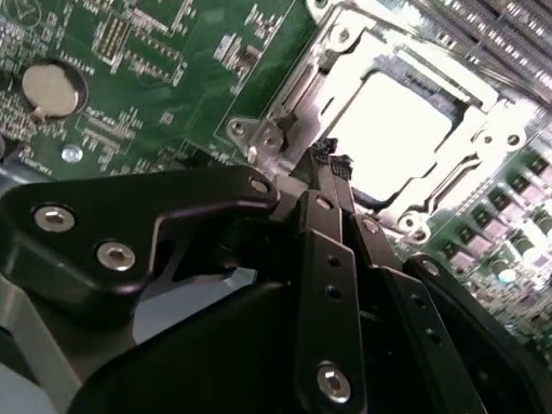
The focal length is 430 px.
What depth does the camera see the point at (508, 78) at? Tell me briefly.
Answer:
In this image, the depth of the point at (508, 78) is roughly 152 mm.
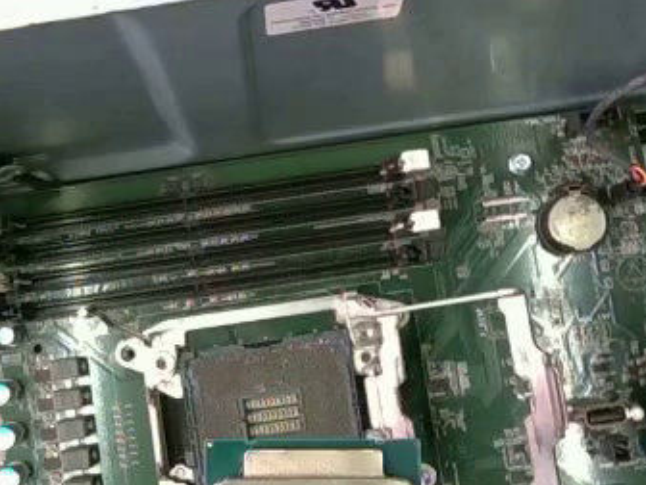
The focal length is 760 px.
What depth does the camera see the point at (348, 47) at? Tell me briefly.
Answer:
In this image, the depth of the point at (348, 47) is roughly 188 mm.
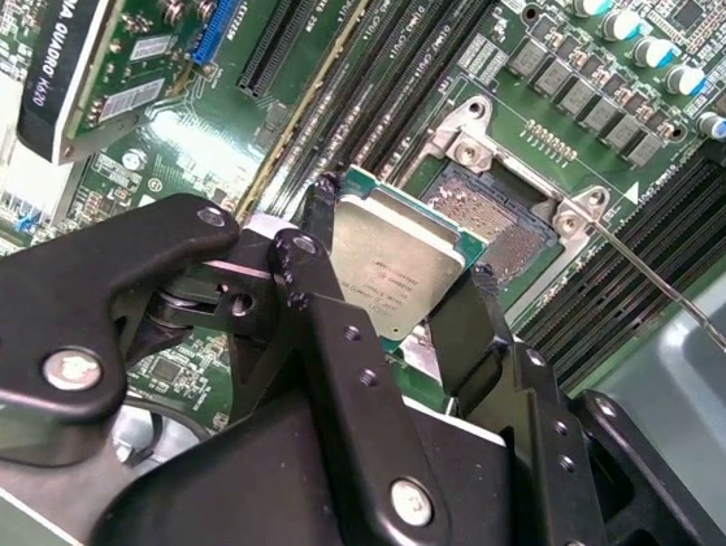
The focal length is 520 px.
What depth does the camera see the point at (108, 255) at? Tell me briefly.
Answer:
In this image, the depth of the point at (108, 255) is roughly 80 mm.
